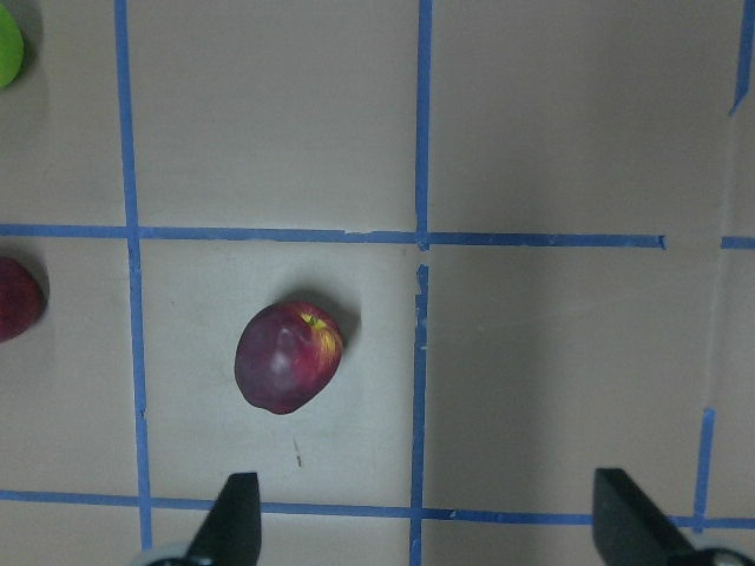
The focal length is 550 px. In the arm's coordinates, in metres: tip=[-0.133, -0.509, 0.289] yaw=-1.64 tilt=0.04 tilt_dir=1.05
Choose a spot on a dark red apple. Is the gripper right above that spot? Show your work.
Dark red apple: at (21, 303)
Spot straight below the gripper: (410, 319)
Error right in the image ~ -0.311 m
Error up in the image ~ 0.022 m
Image right, in the arm's axes = (cos(yaw), sin(yaw)) = (cos(-1.64), sin(-1.64)) = (-0.069, -0.998)
Image up, in the arm's axes = (-sin(yaw), cos(yaw)) = (0.998, -0.069)
Move = error right * image right + error up * image up = -0.311 * (-0.069, -0.998) + 0.022 * (0.998, -0.069) = (0.043, 0.309) m
Target = tip + move = (-0.133, -0.509) + (0.043, 0.309) = (-0.090, -0.200) m
Length of the move = sqrt(0.043**2 + 0.309**2) = 0.312 m
Lined up (within 0.02 m)? 0.312 >= 0.02, so no
